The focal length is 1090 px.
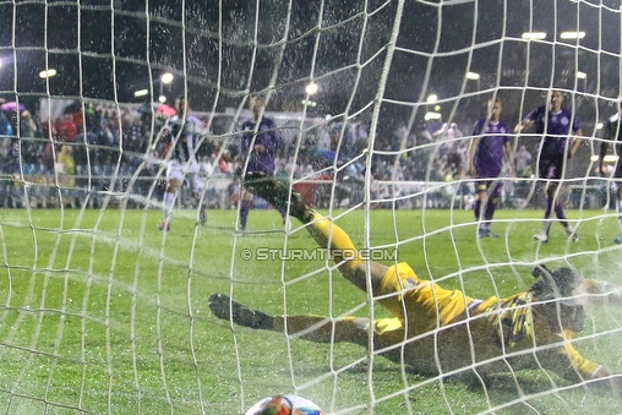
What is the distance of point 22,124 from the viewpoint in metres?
6.94

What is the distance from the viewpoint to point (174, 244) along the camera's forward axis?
13462 mm

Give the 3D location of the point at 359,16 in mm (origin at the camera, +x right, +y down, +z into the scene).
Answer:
(137, -540, 3117)

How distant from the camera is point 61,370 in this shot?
5259mm

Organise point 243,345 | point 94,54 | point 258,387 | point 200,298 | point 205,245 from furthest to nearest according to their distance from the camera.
1. point 205,245
2. point 200,298
3. point 243,345
4. point 258,387
5. point 94,54

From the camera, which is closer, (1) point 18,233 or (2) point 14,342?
(2) point 14,342

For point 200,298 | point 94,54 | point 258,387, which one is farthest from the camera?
point 200,298

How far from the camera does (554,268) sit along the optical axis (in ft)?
13.7

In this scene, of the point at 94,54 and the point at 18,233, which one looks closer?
the point at 94,54

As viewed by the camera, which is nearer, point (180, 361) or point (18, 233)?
point (180, 361)

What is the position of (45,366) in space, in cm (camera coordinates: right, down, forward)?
(-130, 78, 533)

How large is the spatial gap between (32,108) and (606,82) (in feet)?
11.4

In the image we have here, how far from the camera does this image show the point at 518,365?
4139 mm

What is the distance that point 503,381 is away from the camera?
5005 millimetres

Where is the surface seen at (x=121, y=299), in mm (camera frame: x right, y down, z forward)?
(-1439, 700, 8295)

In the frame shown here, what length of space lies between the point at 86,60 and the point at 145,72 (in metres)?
2.51

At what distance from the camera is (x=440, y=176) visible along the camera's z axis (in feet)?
55.4

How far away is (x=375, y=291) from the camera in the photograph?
4783mm

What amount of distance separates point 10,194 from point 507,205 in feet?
31.1

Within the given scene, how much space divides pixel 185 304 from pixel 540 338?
388 cm

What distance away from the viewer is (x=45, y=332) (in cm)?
685

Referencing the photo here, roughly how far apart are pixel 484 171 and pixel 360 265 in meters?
8.15

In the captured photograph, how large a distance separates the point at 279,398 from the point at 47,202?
893 centimetres
